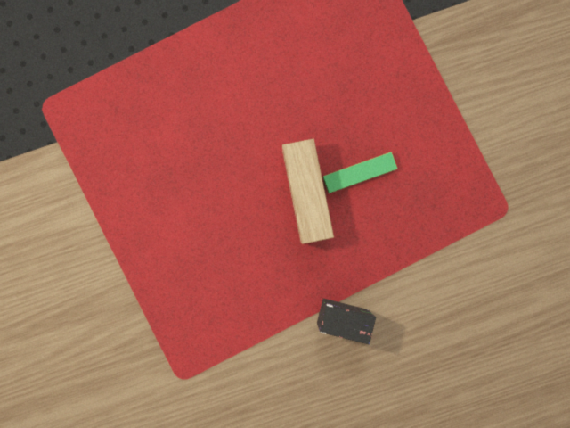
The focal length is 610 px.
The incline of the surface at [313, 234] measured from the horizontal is 0°.
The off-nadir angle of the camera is 2°.
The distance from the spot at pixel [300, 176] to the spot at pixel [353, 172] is 0.081 metres.
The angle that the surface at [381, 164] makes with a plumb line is 90°.
